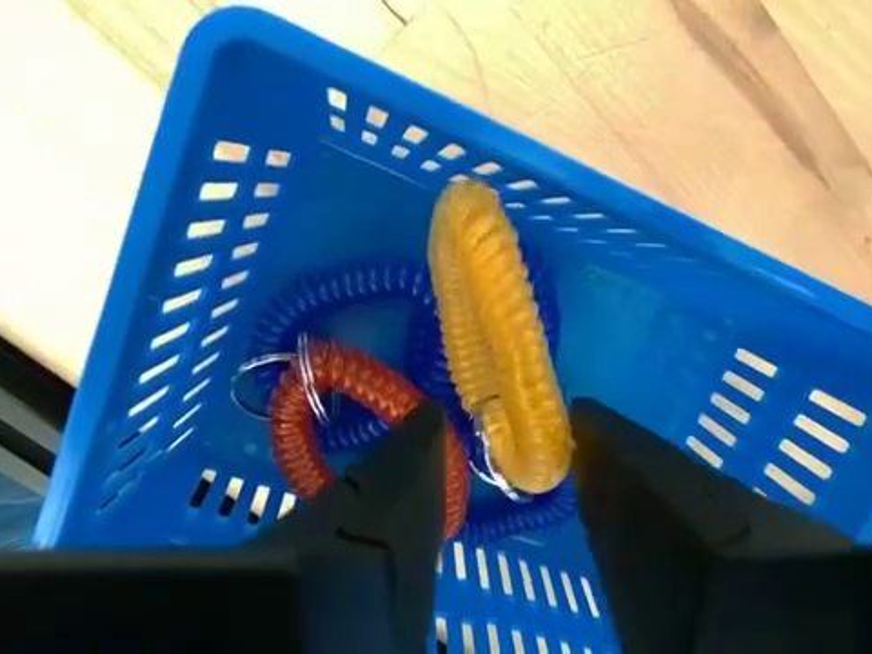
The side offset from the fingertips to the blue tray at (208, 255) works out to 5.7 centimeters to the left.
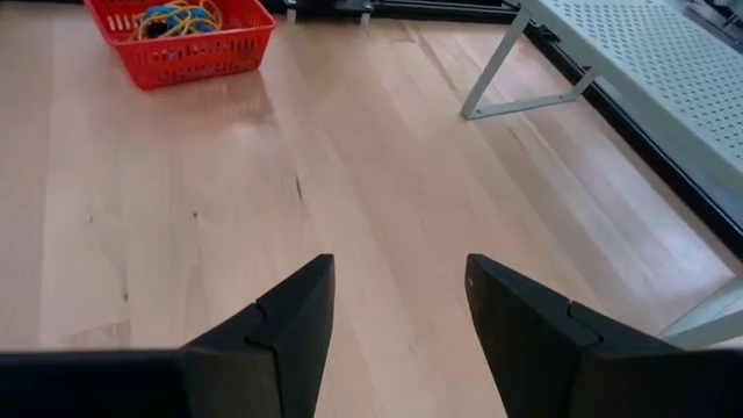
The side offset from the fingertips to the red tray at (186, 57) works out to 18.4 centimeters to the left.
